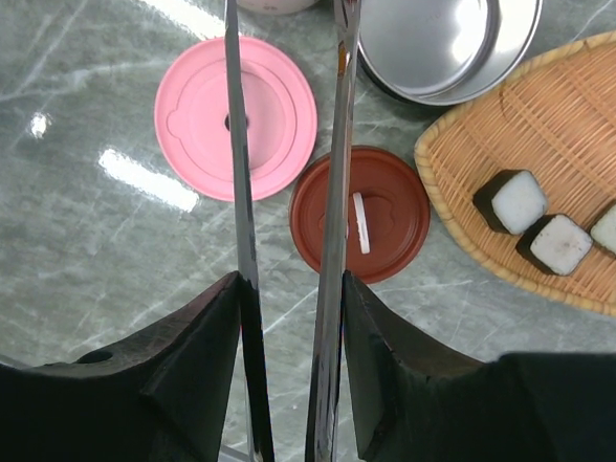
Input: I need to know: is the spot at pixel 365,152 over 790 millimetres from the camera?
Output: no
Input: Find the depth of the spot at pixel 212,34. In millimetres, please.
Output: 308 millimetres
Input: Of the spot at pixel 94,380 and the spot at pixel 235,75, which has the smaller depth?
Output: the spot at pixel 94,380
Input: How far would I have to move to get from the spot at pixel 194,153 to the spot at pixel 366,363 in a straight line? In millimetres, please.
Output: 264 millimetres
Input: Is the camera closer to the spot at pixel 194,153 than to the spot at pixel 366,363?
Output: no
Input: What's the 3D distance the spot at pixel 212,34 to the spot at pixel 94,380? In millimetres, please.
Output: 312 millimetres
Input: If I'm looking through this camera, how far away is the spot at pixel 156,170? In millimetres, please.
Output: 334 millimetres
